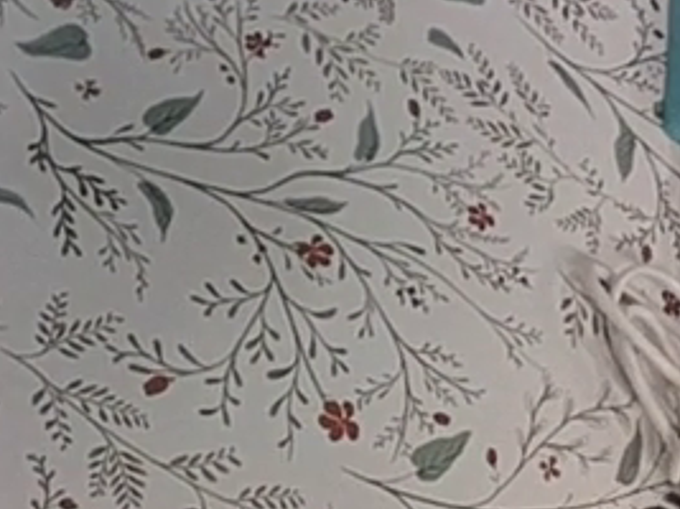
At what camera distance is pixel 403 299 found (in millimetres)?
400

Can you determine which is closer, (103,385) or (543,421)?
(103,385)

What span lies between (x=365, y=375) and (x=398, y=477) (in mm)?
48

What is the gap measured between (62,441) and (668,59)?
1.353ft

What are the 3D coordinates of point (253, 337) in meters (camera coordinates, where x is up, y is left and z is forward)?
(-0.035, 0.036, 0.367)

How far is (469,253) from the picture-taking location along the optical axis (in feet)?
1.38

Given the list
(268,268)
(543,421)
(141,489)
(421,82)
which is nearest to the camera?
(141,489)

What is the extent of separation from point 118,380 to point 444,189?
0.18 m

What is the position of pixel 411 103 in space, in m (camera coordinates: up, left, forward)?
(0.076, -0.036, 0.433)

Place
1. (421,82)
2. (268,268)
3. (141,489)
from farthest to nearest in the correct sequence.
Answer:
(421,82) > (268,268) > (141,489)

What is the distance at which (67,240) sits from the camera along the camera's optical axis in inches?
13.73

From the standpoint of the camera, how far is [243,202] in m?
0.38

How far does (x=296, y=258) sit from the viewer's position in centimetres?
38.5

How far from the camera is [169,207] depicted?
14.54 inches

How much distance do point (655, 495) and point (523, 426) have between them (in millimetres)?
90

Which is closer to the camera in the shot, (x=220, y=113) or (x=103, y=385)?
(x=103, y=385)

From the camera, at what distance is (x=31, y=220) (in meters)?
0.34

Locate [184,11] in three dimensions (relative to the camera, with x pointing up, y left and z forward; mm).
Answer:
(116, 74, 400)

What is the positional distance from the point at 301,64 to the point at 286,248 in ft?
0.31

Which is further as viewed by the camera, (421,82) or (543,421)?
(421,82)

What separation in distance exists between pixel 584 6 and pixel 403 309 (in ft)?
0.78

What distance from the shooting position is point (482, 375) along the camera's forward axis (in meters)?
0.40

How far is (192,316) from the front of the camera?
1.181 ft
